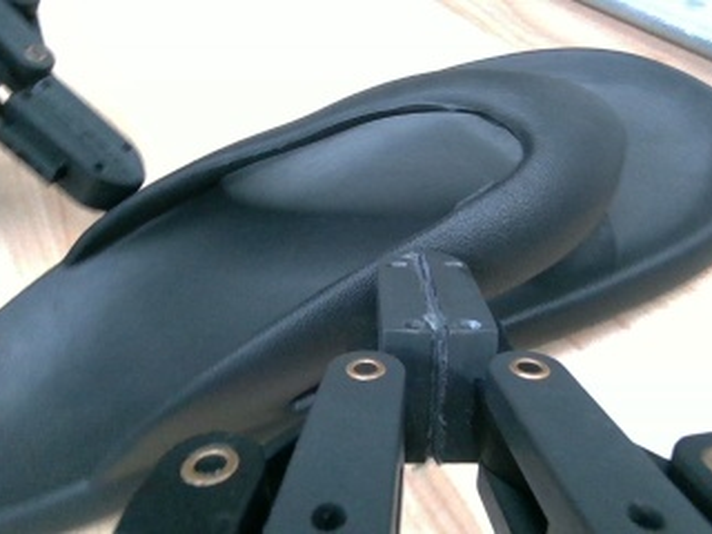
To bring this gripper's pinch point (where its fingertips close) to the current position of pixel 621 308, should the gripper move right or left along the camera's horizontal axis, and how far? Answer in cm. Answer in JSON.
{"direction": "right", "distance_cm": 6.1}

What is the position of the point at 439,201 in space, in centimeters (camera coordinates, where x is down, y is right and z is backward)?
(-2.1, 2.7, -15.2)

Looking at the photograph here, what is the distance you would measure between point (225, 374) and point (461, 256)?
62 mm

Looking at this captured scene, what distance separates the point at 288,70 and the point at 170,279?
0.417ft

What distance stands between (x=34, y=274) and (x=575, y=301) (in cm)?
21.9

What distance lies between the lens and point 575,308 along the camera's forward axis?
0.417 feet

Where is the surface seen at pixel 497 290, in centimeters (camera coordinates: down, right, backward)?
(0.6, 3.4, -11.4)

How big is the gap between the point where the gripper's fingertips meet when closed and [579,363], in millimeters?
59

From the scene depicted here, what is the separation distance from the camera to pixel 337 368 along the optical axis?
7.2 centimetres

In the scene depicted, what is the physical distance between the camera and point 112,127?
0.160 meters

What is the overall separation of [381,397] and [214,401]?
6.7 cm

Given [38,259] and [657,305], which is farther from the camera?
[38,259]

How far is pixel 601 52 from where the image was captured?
18.4 centimetres

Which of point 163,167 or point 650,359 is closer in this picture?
point 650,359

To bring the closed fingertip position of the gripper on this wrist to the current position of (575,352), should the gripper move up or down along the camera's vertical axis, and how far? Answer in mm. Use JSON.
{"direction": "down", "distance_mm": 18}

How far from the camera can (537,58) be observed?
189 millimetres

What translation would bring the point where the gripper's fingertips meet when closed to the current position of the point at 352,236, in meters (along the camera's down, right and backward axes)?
(-0.016, -0.015, -0.048)

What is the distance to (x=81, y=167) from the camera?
15.2 cm

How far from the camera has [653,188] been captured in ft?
0.491

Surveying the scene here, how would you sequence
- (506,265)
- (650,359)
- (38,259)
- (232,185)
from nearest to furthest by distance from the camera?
(506,265) → (650,359) → (232,185) → (38,259)

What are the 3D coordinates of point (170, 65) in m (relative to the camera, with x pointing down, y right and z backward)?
(-0.110, -0.101, -0.268)

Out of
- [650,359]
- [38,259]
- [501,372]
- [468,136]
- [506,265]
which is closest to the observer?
[501,372]

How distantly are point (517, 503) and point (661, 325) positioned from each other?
10.2 cm

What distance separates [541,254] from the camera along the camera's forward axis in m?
0.113

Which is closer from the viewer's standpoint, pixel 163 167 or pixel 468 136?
pixel 468 136

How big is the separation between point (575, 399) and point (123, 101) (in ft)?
0.894

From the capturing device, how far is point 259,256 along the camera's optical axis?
0.542 feet
